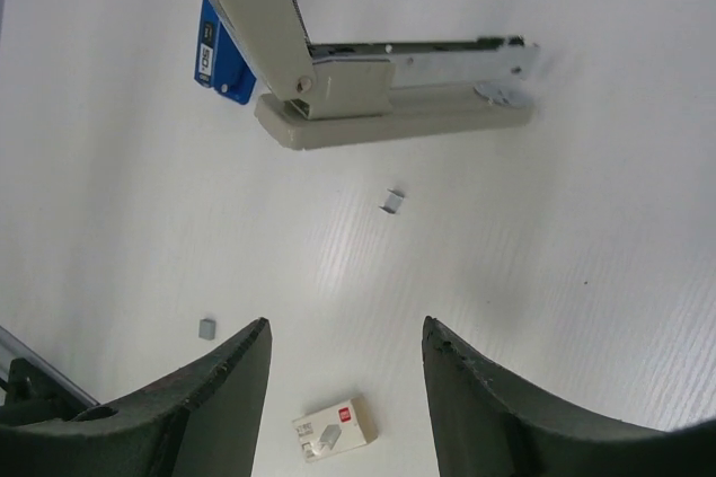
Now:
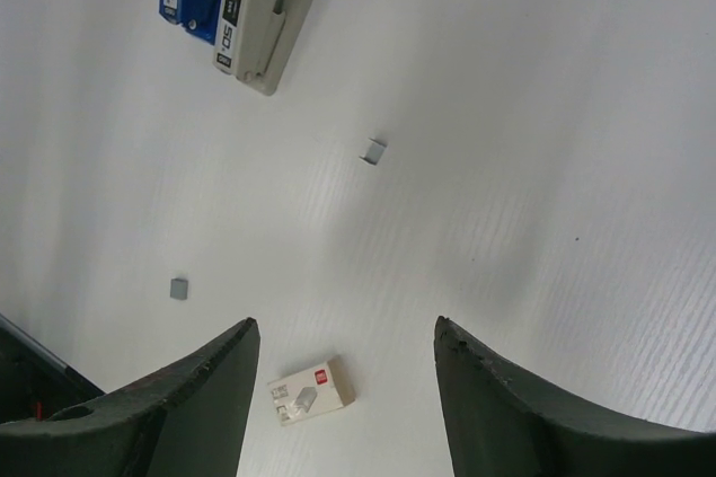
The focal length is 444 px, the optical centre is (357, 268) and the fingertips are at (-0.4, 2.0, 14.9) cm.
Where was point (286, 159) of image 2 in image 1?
[311, 208]
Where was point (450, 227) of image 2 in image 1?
[465, 269]
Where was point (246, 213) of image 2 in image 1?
[271, 258]
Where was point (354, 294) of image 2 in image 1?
[376, 334]
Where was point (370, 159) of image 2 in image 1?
[388, 209]
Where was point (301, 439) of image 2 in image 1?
[325, 475]
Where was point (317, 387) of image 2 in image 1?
[341, 424]
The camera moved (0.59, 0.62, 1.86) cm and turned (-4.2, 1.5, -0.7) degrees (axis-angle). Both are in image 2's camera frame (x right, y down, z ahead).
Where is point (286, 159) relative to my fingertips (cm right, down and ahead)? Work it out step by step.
Match in image 1: (311, 208)
Lens distortion: small
With the camera's turn undone = (311, 208) rotated by (4.2, -1.5, 0.7) degrees = (299, 174)
Parallax in y = 174 − 159 = 15 px
Pixels from centre = 174 − 268 = -94 px
Depth = (focal length × move down − pixels from centre × move ahead) ÷ parallax = (444 × 0.62 − (-94) × 1.86) ÷ 15 = (275.28 − (-174.84)) ÷ 15 = 450.12 ÷ 15 = 30.0 cm
Right of the camera = (x − centre x) × depth ÷ focal length = (286 − 357) × 30.0 ÷ 444 = -4.8 cm
Down from the camera = (y − centre y) × depth ÷ focal length = (159 − 268) × 30.0 ÷ 444 = -7.4 cm
Offset = (right, down, depth) − fingertips = (-4.8, -7.4, 30.0) − (-0.4, 2.0, 14.9) = (-4.4, -9.4, 15.1) cm
Between the fingers? no
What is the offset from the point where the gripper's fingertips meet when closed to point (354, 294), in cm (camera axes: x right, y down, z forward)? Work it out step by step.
Match in image 1: (376, 334)
Lens distortion: small, but the point shifts too little to triangulate reliably
Depth ≈ 27.9 cm
Right of the camera = (x − centre x) × depth ÷ focal length = (354 − 357) × 27.9 ÷ 444 = -0.2 cm
Down from the camera = (y − centre y) × depth ÷ focal length = (294 − 268) × 27.9 ÷ 444 = 1.6 cm
Offset = (right, down, depth) − fingertips = (-0.2, 1.6, 27.9) − (-0.4, 2.0, 14.9) = (0.2, -0.4, 13.0) cm
Between the fingers? no
